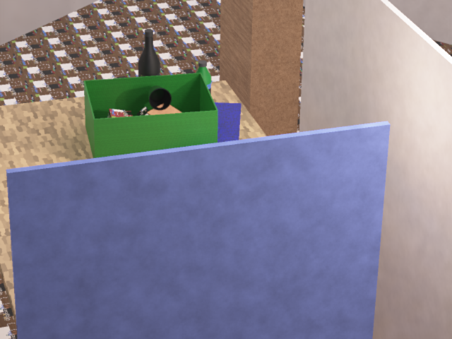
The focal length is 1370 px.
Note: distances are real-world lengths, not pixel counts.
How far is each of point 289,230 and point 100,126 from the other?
0.92 m

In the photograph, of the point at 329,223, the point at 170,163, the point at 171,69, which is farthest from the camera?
the point at 171,69

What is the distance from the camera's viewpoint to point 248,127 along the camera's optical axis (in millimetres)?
4677

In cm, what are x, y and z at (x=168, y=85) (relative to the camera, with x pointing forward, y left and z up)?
(464.7, 19.5, 28.7)

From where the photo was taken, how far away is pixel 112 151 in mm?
4390

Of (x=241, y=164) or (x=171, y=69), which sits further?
(x=171, y=69)

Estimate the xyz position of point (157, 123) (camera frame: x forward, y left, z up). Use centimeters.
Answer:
(437.5, 21.8, 14.6)

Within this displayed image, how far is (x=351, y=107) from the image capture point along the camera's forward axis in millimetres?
4675

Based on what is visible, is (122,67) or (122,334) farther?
(122,67)

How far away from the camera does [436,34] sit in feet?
25.04

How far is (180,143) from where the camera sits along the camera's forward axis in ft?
14.51

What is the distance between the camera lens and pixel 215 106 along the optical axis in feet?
14.50

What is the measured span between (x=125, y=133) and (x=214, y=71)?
2894mm

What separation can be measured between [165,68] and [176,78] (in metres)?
2.62

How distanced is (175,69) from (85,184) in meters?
3.86

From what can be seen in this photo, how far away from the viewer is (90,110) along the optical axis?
14.537 feet

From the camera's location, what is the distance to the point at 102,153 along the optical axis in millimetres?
4386
